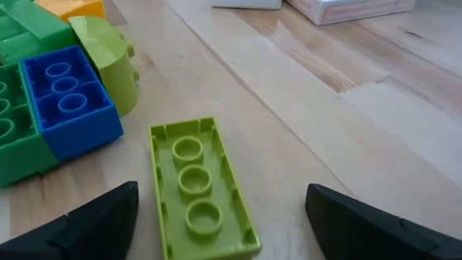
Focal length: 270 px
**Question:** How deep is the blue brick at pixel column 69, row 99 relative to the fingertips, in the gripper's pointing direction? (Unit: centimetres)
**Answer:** 2.0

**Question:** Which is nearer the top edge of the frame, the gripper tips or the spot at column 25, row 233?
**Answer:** the gripper tips

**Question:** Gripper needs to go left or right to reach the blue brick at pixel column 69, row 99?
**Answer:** left

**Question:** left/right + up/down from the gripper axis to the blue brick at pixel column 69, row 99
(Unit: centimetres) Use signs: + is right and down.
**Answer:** -6.6, -3.5

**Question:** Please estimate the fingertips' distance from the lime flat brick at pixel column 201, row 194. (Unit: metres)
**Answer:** 0.010

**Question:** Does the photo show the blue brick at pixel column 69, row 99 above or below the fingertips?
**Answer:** above

